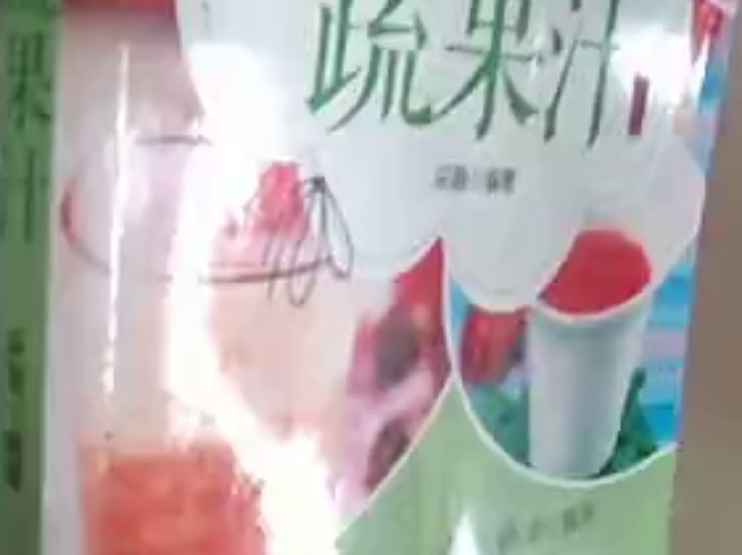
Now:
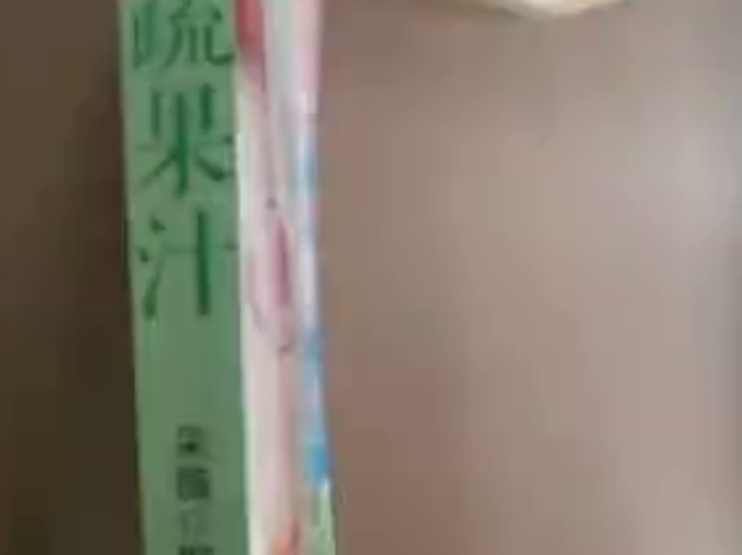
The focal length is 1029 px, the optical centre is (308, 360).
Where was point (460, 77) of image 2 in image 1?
out of view
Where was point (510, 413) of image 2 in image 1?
out of view
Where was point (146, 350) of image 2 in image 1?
moved
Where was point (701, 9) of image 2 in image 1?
out of view
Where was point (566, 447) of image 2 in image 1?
out of view
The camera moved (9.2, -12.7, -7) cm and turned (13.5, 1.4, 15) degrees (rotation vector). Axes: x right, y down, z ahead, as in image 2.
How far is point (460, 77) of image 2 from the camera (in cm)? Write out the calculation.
Same point in image 1: out of view, so can't triangulate
Depth by eye ≈ 44.6 cm
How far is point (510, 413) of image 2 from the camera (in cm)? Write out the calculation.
Same point in image 1: out of view, so can't triangulate
Depth by eye ≈ 47.1 cm
